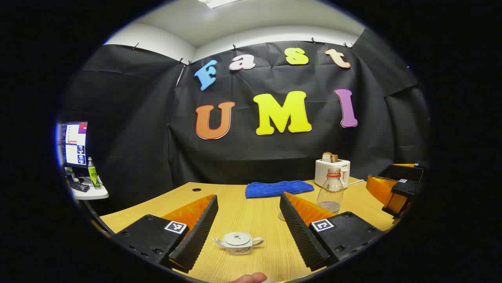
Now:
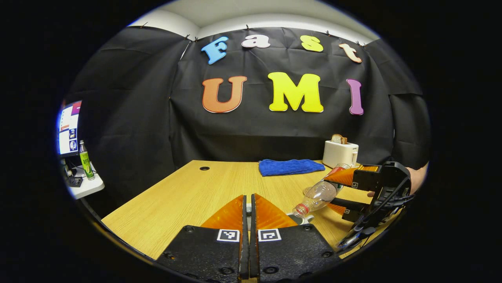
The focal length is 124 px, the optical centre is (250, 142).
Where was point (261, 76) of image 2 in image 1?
[248, 99]
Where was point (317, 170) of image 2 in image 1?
[305, 191]
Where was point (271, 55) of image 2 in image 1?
[256, 76]
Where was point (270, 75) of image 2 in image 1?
[255, 98]
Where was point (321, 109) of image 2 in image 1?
[309, 127]
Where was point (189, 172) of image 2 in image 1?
[182, 192]
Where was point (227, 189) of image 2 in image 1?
hidden
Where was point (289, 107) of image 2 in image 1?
[276, 130]
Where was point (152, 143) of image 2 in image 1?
[153, 165]
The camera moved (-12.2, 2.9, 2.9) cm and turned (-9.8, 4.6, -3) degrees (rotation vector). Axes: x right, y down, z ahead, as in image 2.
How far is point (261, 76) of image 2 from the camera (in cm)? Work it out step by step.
In image 1: (248, 99)
Lens distortion: too large to triangulate
Depth ≈ 65.0 cm
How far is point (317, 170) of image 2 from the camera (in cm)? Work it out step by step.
In image 1: (305, 191)
Lens distortion: too large to triangulate
Depth ≈ 53.6 cm
